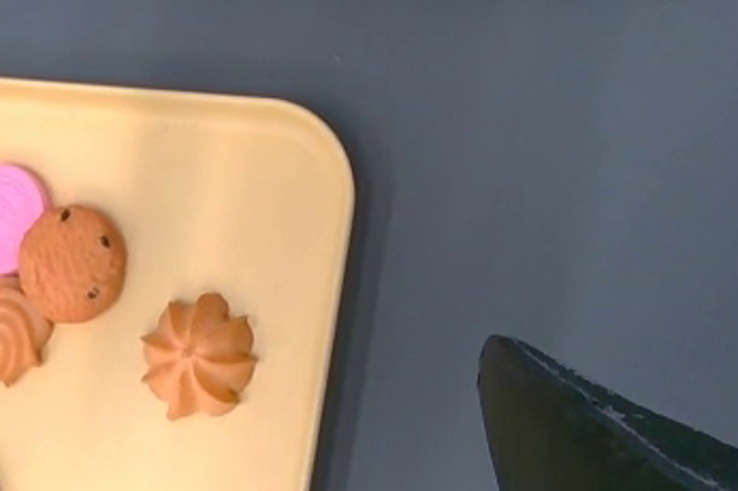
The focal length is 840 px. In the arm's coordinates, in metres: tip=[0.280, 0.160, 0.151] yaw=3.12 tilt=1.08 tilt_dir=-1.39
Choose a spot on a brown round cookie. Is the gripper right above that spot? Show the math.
Brown round cookie: at (71, 261)
Spot straight below the gripper: (377, 370)
Gap right in the picture ~ -0.109 m
Gap up in the picture ~ 0.039 m
Picture right, in the arm's axes = (cos(yaw), sin(yaw)) = (cos(3.12), sin(3.12)) = (-1.000, 0.022)
Picture up, in the arm's axes = (-sin(yaw), cos(yaw)) = (-0.022, -1.000)
Move = gap right * picture right + gap up * picture up = -0.109 * (-1.000, 0.022) + 0.039 * (-0.022, -1.000) = (0.108, -0.041) m
Goal = tip + move = (0.280, 0.160) + (0.108, -0.041) = (0.388, 0.119) m
Length of the move = sqrt(0.108**2 + (-0.041)**2) = 0.116 m
Lined up (within 0.02 m)? 0.116 >= 0.02, so no
